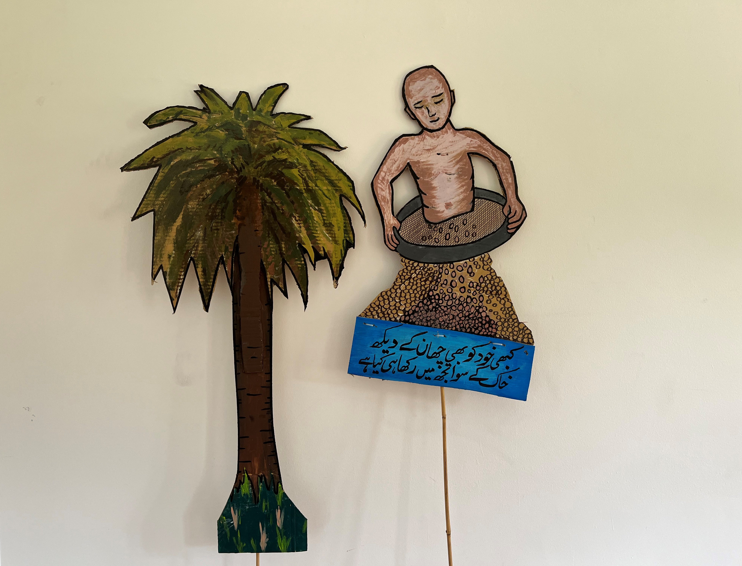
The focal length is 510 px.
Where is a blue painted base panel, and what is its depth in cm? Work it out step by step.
Pixel: (440, 358)
Edge pixels: (352, 345), (529, 372)
Size in pixels = sqrt((529 - 352)^2 + (372 - 345)^2) = 179 px
True size ≈ 30.7 cm
Distance = focal length * true size / size in pixels = 510 * 30.7 / 179 = 87.5 cm
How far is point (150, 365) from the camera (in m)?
0.95
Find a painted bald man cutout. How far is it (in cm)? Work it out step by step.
Pixel: (441, 158)
Edge pixels: (408, 73), (460, 213)
Size in pixels = sqrt((460 - 408)^2 + (213 - 73)^2) = 149 px
True size ≈ 26.6 cm
Distance = focal length * true size / size in pixels = 510 * 26.6 / 149 = 91.0 cm
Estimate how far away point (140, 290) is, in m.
0.95
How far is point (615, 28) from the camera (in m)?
0.94
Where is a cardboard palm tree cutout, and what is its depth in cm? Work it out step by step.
Pixel: (251, 236)
Edge pixels: (240, 95), (266, 551)
Size in pixels = sqrt((266 - 240)^2 + (551 - 95)^2) = 457 px
True size ≈ 80.3 cm
Distance = focal length * true size / size in pixels = 510 * 80.3 / 457 = 89.6 cm
